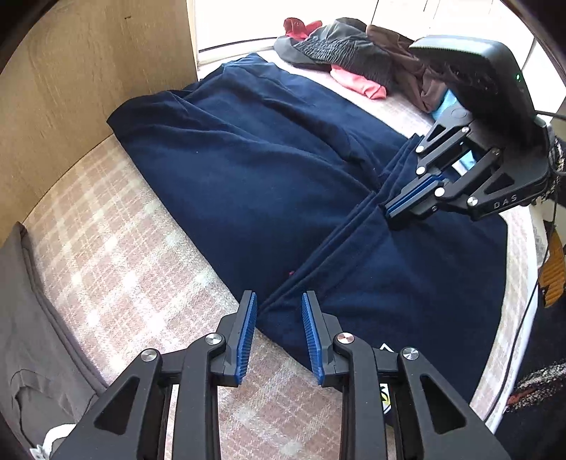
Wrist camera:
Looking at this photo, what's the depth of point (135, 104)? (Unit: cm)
Depth: 18.7 cm.
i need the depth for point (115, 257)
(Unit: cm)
It's 14.5 cm away.
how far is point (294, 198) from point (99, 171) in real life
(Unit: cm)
approx 23.3 cm
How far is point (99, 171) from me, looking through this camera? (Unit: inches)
The camera is 7.2 in from point (99, 171).
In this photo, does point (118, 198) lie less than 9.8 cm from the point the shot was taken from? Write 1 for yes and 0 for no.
0
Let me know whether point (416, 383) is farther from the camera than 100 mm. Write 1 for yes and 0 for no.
0
